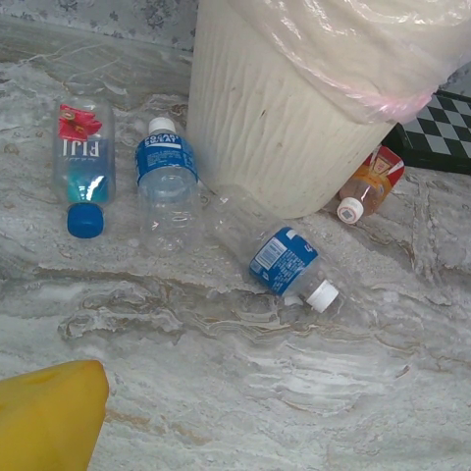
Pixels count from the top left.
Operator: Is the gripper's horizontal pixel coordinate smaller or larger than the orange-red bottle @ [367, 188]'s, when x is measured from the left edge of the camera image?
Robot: smaller
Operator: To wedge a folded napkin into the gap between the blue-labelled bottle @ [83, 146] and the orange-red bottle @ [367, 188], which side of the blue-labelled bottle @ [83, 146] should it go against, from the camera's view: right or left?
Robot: right
